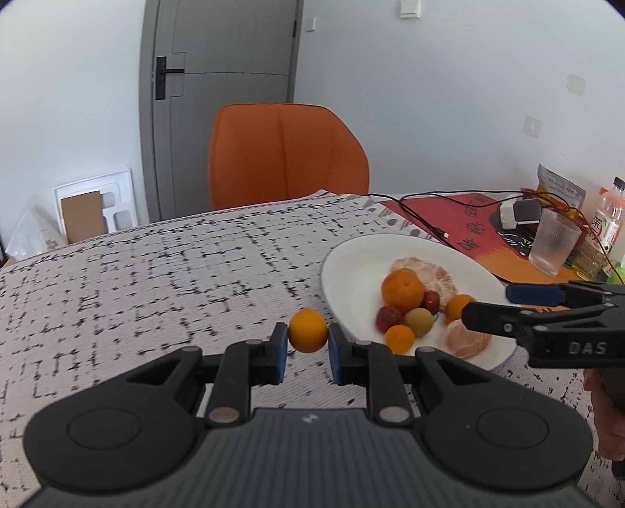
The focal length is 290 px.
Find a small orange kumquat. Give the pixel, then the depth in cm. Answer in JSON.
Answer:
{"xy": [307, 330], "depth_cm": 14.5}

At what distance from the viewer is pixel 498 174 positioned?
0.717 metres

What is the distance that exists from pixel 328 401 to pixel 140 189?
5.152 ft

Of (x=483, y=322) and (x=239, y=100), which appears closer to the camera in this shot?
(x=483, y=322)

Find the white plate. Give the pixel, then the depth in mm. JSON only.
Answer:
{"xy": [350, 269], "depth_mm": 295}

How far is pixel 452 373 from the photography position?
8.1 centimetres

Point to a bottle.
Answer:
(608, 218)

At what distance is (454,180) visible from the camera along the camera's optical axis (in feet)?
2.826

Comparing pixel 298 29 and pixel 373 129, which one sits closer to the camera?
pixel 373 129

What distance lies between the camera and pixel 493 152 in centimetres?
70.9

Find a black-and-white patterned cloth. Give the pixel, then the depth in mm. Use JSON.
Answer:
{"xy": [156, 281], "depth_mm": 278}

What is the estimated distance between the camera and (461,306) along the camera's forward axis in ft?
0.792

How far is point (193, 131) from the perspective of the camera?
4.457ft

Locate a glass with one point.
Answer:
(554, 248)

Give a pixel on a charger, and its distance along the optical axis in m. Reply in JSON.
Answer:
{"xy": [518, 213], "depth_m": 0.510}

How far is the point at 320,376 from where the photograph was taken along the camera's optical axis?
212 mm

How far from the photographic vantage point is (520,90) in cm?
55.8

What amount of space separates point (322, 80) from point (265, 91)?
0.353 meters

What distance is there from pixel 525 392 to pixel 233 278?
279 mm

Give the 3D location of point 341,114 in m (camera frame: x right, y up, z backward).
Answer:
(0.146, 0.696, -1.253)

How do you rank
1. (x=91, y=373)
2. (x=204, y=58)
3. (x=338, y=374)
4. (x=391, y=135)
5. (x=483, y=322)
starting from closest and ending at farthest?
1. (x=338, y=374)
2. (x=483, y=322)
3. (x=91, y=373)
4. (x=391, y=135)
5. (x=204, y=58)

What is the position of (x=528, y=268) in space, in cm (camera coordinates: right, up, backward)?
(38.2, -1.3, -40.4)

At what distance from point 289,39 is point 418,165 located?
113.0cm
